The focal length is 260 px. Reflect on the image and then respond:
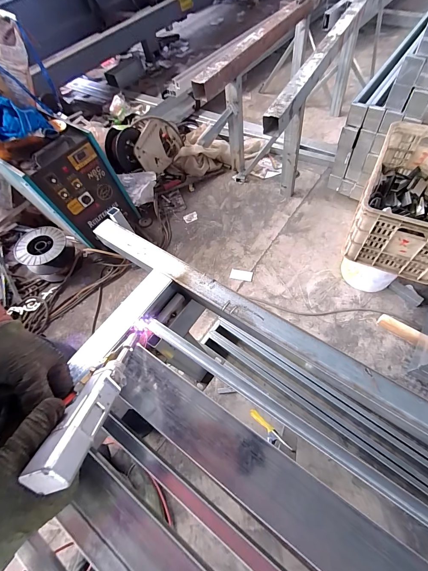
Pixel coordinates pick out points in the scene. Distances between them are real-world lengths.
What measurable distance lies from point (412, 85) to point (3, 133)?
5.510 ft

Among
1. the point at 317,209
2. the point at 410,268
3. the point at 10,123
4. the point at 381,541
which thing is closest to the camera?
the point at 381,541

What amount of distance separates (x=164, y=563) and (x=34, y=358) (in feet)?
0.971

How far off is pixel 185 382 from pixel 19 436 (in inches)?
8.00

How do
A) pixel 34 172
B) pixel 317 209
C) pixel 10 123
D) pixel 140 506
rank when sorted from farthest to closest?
pixel 317 209 → pixel 34 172 → pixel 10 123 → pixel 140 506

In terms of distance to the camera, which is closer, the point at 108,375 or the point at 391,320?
the point at 108,375

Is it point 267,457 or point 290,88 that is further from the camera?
point 290,88

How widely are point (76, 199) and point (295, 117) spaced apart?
1167 mm

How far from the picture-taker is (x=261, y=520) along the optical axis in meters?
0.316

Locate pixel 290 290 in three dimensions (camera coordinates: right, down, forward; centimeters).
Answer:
(43.4, 2.8, 137.0)

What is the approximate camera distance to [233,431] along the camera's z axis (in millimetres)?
364

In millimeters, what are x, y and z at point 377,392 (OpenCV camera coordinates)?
(239, 155, 346)

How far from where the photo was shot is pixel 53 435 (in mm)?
280

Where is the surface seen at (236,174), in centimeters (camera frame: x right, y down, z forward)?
(18.6, -82.2, 190.7)

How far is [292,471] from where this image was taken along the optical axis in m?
0.330

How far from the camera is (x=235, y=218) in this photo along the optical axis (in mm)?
1680

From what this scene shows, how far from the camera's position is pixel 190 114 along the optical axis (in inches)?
89.79

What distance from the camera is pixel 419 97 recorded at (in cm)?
103.2

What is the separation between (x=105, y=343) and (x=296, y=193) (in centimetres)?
162.3

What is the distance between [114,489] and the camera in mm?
360

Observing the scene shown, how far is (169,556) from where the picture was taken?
0.314 metres

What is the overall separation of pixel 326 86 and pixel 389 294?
183.6 centimetres
